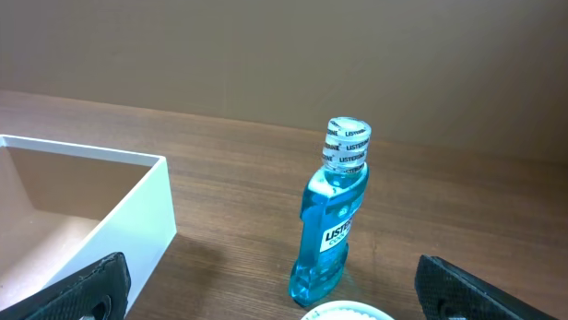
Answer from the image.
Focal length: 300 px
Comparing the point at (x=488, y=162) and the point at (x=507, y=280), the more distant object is the point at (x=488, y=162).
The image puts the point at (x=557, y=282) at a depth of 32.8 centimetres.
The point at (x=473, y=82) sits 53.4 centimetres from the camera.
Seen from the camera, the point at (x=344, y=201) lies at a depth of 22.2 centimetres.
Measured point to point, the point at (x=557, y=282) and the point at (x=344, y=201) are 29.2 centimetres apart.
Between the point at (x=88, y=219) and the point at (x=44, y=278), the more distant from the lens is the point at (x=88, y=219).
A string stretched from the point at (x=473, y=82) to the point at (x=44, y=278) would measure 67.1 centimetres.
